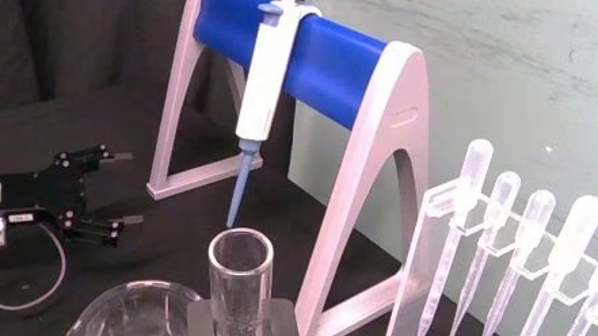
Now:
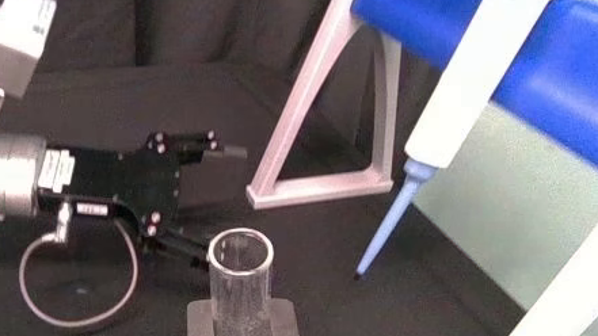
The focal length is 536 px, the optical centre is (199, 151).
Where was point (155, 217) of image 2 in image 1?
[69, 214]
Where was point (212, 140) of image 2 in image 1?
[104, 150]
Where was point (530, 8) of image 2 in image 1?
[288, 29]
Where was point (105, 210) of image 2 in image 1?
[30, 217]
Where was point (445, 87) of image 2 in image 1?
[250, 87]
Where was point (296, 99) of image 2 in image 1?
[168, 109]
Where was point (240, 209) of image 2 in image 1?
[145, 202]
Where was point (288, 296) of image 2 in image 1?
[187, 259]
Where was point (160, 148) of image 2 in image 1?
[65, 163]
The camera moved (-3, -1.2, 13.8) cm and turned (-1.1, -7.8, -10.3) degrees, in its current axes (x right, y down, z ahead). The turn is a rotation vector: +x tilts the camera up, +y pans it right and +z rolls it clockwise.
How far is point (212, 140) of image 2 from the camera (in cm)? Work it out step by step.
Match in image 1: (104, 150)
Lens distortion: small
Without the rotation = (104, 150) rotated by (1.1, 7.8, 10.3) degrees = (180, 130)
Shift in x = 180 - 212 = -32 px
Pixels from centre = 180 - 199 = -19 px
Depth = (focal length * move right - pixels from centre * move ahead) / shift = (536 * (-3) - (-19) * 13.8) / (-32) = (-1608 - (-262.2)) / (-32) = -1345.8 / (-32) = 42.1 cm
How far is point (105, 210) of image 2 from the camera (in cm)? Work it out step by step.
Match in image 1: (30, 217)
Lens distortion: small
Without the rotation = (30, 217) rotated by (1.1, 7.8, 10.3) degrees = (99, 181)
Shift in y = 181 - 210 = -29 px
Pixels from centre = 181 - 151 = 30 px
Depth = (focal length * move down - pixels from centre * move ahead) / shift = (536 * (-1.2) - 30 * 13.8) / (-29) = (-643.2 - 414) / (-29) = -1057.2 / (-29) = 36.5 cm
